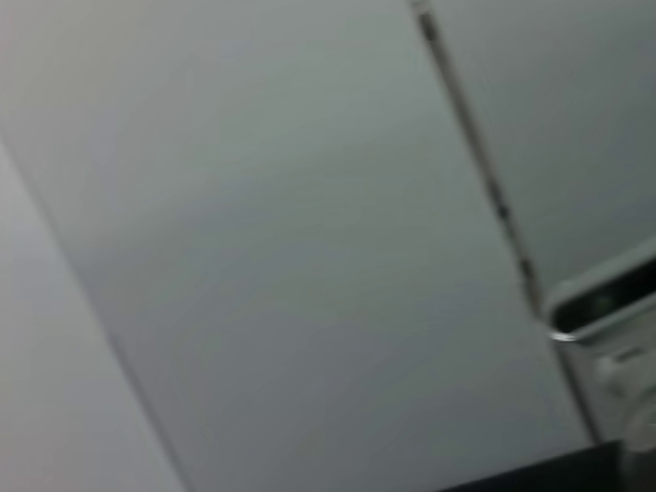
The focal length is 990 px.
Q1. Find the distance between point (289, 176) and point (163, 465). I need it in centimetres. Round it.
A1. 29 centimetres

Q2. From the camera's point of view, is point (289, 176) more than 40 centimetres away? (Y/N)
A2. Y

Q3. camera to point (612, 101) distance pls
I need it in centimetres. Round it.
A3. 85 centimetres

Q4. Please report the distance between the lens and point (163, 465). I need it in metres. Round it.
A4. 0.92 metres

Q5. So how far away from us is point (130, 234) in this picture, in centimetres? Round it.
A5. 87 centimetres

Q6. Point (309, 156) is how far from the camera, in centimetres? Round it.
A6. 85 centimetres

